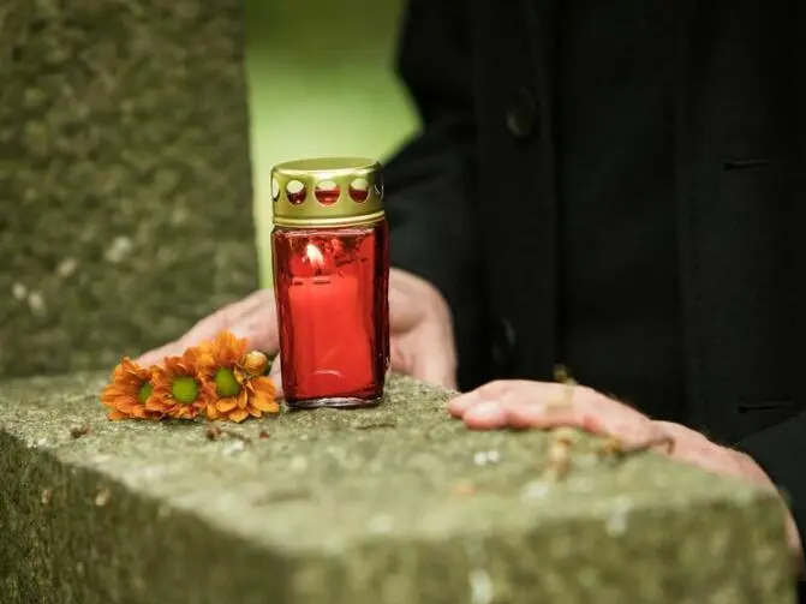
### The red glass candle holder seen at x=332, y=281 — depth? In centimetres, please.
123.0 centimetres

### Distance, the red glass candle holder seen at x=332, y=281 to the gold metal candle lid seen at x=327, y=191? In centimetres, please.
5.2 centimetres

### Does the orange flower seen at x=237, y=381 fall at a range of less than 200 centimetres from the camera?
Yes

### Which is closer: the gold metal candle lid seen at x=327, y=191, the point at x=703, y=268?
The gold metal candle lid seen at x=327, y=191

